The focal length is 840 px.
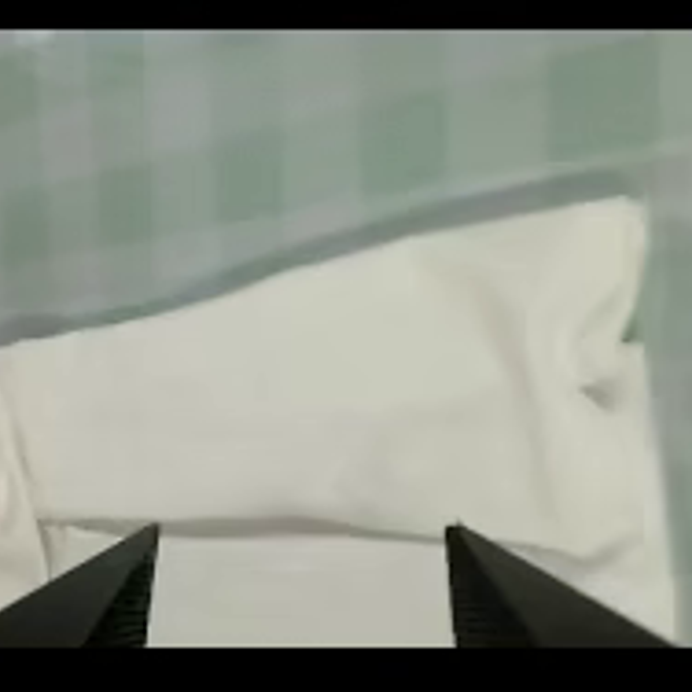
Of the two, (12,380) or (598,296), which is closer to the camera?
(598,296)

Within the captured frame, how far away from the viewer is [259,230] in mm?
398

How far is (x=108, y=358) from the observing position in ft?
1.394

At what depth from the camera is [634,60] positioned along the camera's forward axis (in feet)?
1.028

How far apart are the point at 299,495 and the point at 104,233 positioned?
0.598ft

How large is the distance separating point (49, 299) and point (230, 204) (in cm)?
13.5

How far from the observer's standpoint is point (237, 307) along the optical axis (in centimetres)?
38.9

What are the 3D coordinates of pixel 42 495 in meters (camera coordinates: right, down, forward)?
(-0.164, 0.080, 0.443)

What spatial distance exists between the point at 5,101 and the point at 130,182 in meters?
0.108

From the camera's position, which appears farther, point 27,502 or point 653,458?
point 27,502

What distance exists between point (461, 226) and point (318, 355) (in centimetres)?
8.1

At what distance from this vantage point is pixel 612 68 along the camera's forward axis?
317 millimetres

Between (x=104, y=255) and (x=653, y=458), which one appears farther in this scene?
(x=104, y=255)

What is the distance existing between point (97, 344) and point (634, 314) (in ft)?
0.852

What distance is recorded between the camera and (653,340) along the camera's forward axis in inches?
12.40

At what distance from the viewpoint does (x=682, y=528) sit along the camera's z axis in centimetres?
31.2

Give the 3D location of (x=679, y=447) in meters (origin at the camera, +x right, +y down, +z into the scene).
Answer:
(0.120, 0.037, 0.312)

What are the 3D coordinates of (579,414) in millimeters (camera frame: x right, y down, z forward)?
(87, 26, 320)

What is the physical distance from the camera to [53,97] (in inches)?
18.08

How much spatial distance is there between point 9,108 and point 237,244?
0.586ft

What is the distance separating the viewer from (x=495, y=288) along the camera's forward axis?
33.4 cm
